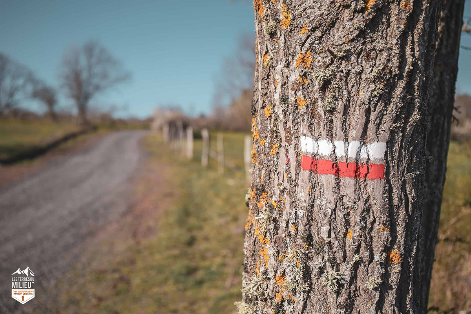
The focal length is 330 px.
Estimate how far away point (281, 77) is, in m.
0.426
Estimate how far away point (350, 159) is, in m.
0.405
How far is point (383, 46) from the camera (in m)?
0.383
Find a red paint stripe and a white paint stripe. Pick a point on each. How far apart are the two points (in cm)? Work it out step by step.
Red paint stripe: pixel (343, 168), depth ≈ 40.7 cm
White paint stripe: pixel (340, 148), depth ≈ 40.5 cm
Gap in the image plane ≈ 2.4 cm
Depth gap = 40.7 - 40.5 = 0.2 cm
Distance = √(gap in the image plane² + depth gap²) = √(2.4² + 0.2²) = 2.4 cm
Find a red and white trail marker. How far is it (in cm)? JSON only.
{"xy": [345, 158], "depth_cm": 40.5}
